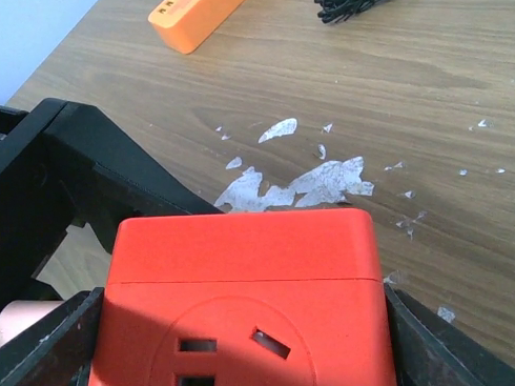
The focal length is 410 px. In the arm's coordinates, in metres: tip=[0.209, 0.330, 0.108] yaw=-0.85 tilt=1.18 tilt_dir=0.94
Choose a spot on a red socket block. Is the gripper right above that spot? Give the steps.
Red socket block: at (244, 320)
Where the gripper would land: (240, 316)
Gap right in the image ≈ 0.007 m
Gap up in the image ≈ -0.005 m
Image right, in the arm's axes = (cos(yaw), sin(yaw)) = (cos(-0.85), sin(-0.85)) = (0.660, -0.751)
Image up, in the arm's axes = (-sin(yaw), cos(yaw)) = (0.751, 0.660)
Move = gap right · image right + gap up · image up = 0.007 · (0.660, -0.751) + (-0.005) · (0.751, 0.660) = (0.001, -0.009) m
Goal = tip + move = (0.209, 0.330) + (0.001, -0.009) = (0.210, 0.321) m
Length of the move = √(0.001² + (-0.009)²) = 0.009 m
Lined up (within 0.02 m)? 0.009 < 0.02, so yes
